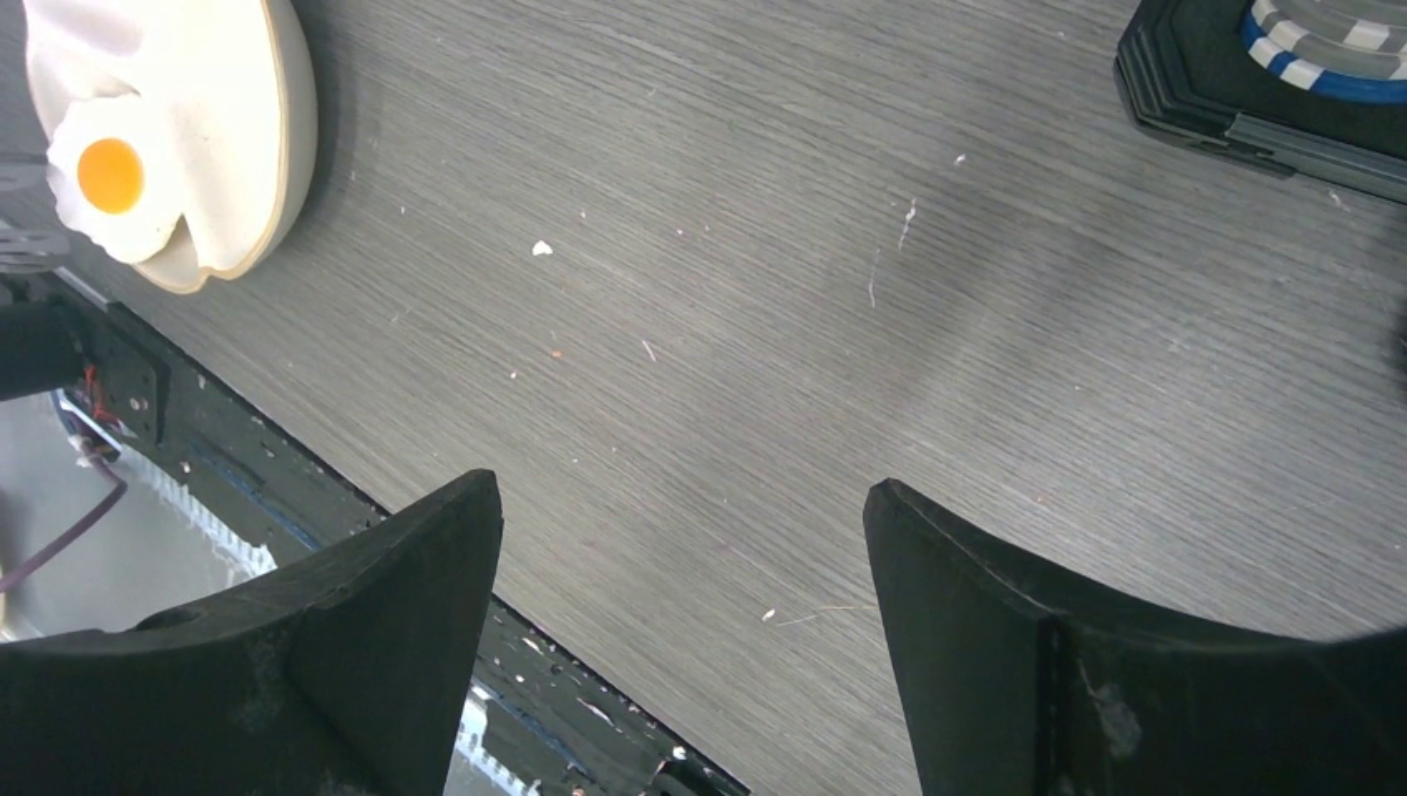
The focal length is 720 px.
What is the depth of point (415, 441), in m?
0.385
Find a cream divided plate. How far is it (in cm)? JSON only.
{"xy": [213, 62], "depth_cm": 33.2}
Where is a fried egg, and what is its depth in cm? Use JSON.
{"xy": [115, 189], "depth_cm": 38.3}
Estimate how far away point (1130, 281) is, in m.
0.214
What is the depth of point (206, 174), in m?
0.358
